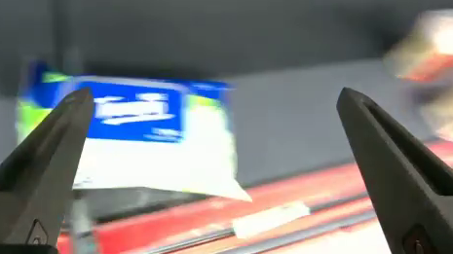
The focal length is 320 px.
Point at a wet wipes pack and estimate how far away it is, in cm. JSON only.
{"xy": [161, 144], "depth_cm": 26.0}
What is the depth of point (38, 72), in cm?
30.3
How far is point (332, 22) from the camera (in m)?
0.492
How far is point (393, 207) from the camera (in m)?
0.088
